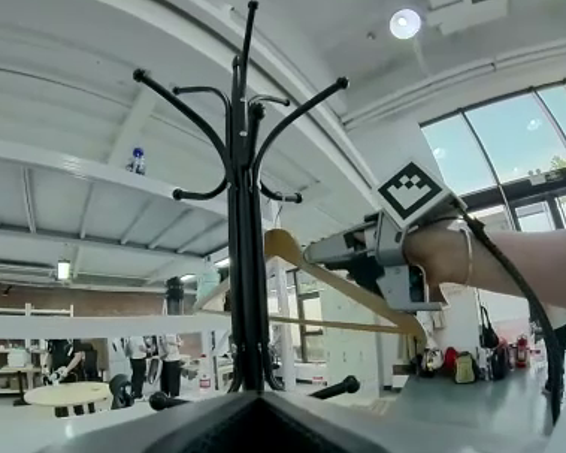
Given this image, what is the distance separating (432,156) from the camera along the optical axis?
367.3 centimetres

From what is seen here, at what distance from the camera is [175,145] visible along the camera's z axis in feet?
5.839

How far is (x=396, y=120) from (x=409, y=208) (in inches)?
192.86

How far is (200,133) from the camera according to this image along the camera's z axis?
5.676 feet

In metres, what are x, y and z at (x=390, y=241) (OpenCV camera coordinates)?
(0.110, 0.012, 0.224)

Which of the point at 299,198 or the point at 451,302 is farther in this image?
the point at 451,302

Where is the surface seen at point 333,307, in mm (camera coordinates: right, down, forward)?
(881, 1329, 3607)

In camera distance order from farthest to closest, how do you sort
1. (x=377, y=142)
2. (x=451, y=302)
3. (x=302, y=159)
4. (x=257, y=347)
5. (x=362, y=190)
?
1. (x=377, y=142)
2. (x=451, y=302)
3. (x=362, y=190)
4. (x=302, y=159)
5. (x=257, y=347)

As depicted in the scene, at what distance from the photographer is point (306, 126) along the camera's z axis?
167.9cm

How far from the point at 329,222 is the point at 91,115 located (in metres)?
3.296

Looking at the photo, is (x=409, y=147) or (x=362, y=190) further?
(x=409, y=147)

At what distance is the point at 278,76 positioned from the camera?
1429 millimetres

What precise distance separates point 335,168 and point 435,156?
3.002 meters

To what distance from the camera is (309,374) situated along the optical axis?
3.822 metres

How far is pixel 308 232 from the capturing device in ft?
13.372

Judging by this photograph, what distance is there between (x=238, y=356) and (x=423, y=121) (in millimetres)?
5026

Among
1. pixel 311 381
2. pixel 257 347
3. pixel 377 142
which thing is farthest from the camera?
pixel 377 142

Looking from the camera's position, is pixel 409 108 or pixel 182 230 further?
pixel 409 108

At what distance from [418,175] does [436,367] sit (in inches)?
144.43

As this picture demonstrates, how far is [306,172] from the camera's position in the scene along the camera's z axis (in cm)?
247.6

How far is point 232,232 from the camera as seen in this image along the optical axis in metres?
0.322

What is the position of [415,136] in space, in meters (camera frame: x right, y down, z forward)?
(2.414, -1.700, 3.900)

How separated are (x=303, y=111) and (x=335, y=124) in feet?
5.886
